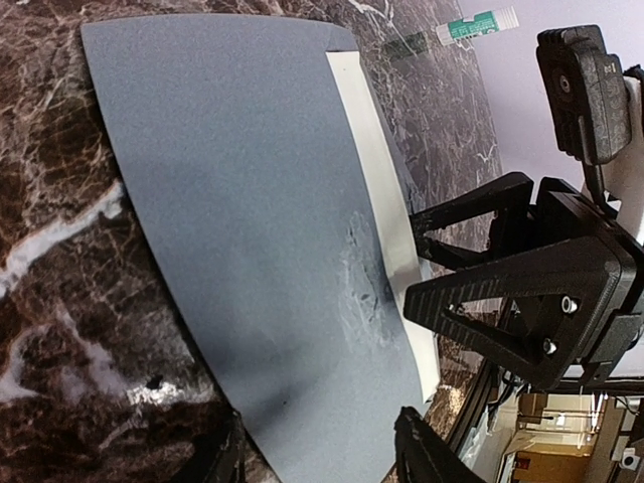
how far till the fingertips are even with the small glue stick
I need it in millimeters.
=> The small glue stick: 268 millimeters.
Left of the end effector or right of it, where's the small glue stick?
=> It's right for the small glue stick.
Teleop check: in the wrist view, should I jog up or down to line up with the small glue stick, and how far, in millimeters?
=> Estimate: 184 millimeters up.
